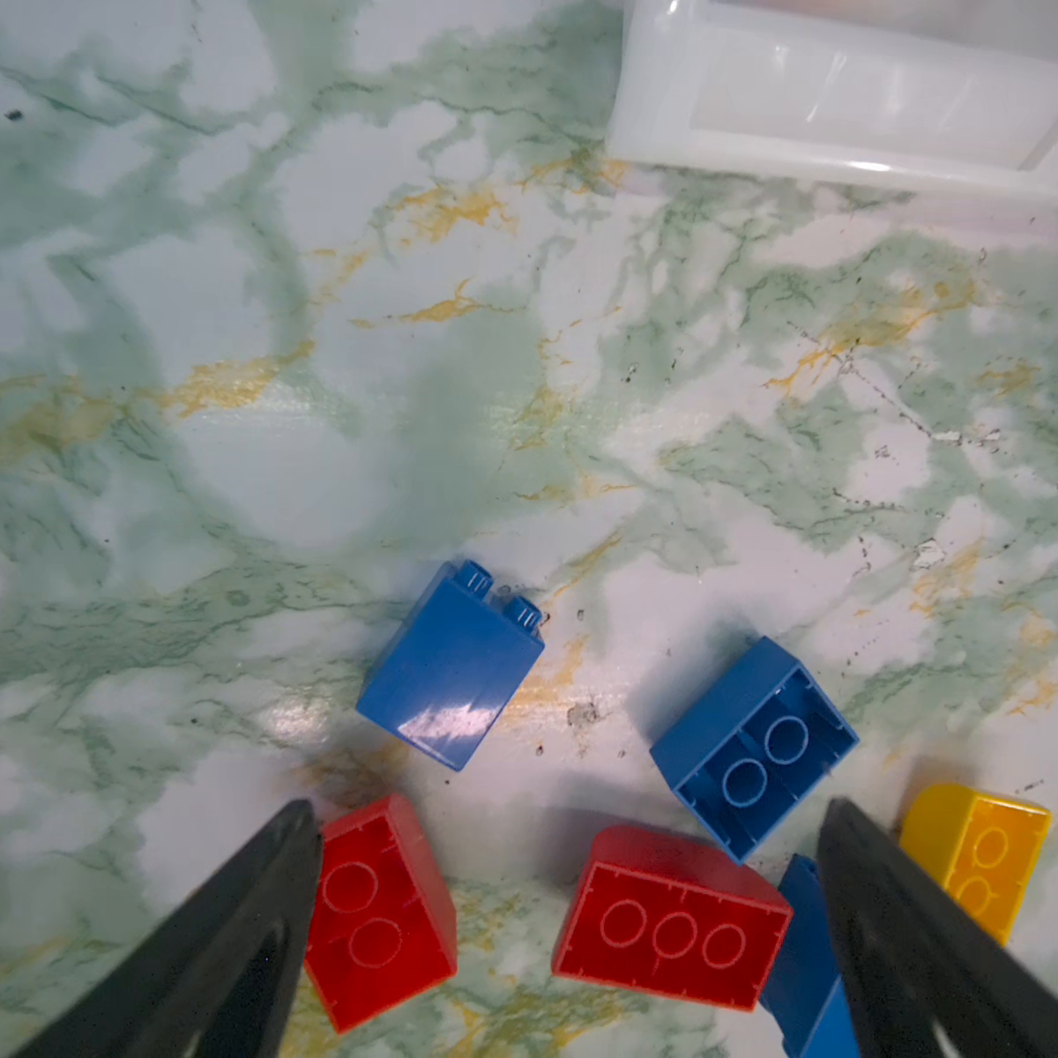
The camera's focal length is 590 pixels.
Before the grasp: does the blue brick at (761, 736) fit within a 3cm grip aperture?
No.
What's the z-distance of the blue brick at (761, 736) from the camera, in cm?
Estimated at 16.5cm.
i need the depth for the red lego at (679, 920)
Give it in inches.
6.5in.
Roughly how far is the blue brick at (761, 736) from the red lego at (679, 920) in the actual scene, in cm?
Roughly 5.4cm.
